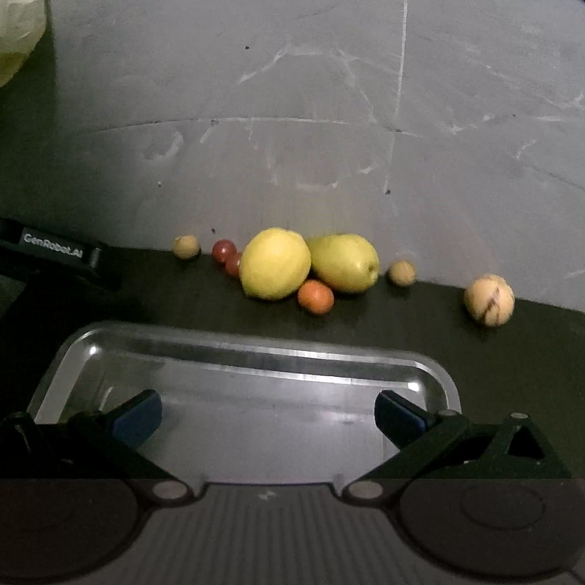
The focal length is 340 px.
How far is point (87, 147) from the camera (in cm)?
28.0
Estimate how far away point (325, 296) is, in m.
0.27
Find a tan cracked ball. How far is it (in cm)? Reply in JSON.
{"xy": [488, 297], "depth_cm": 25.8}
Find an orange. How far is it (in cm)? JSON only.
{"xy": [316, 297], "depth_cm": 27.3}
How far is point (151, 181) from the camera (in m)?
0.30
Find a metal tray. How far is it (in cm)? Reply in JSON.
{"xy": [254, 409], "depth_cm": 22.9}
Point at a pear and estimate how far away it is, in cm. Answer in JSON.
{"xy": [346, 263], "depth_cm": 27.7}
